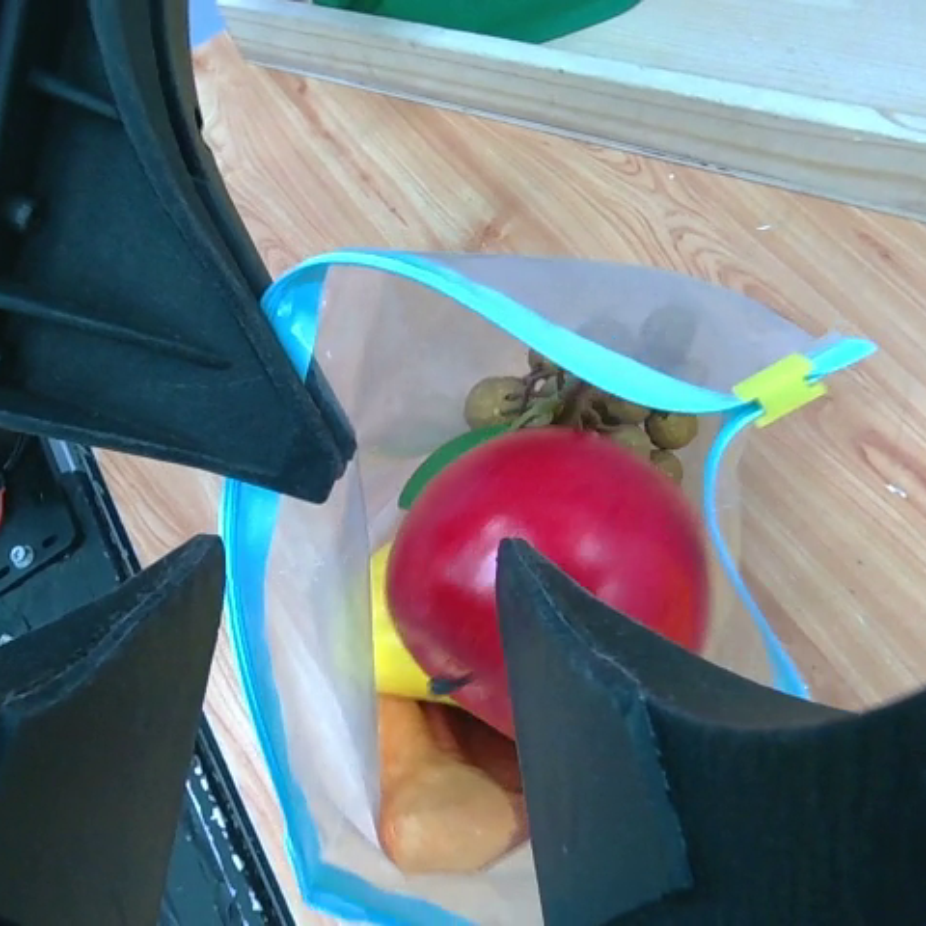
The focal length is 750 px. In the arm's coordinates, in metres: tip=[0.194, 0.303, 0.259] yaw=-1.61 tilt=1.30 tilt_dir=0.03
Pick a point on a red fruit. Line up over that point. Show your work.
Red fruit: at (595, 510)
Where the gripper would land: (487, 699)
Offset right in the picture ≈ 0.048 m
Offset up in the picture ≈ 0.019 m
Picture right, in the arm's axes = (cos(yaw), sin(yaw)) = (cos(-1.61), sin(-1.61)) = (-0.039, -0.999)
Picture up, in the arm's axes = (-sin(yaw), cos(yaw)) = (0.999, -0.039)
Move = offset right × picture right + offset up × picture up = 0.048 × (-0.039, -0.999) + 0.019 × (0.999, -0.039) = (0.017, -0.049) m
Target = tip + move = (0.194, 0.303) + (0.017, -0.049) = (0.211, 0.254) m
Length of the move = √(0.017² + (-0.049)²) = 0.052 m
Lined up before the move (within 0.02 m)? 0.052 ≥ 0.02, so no
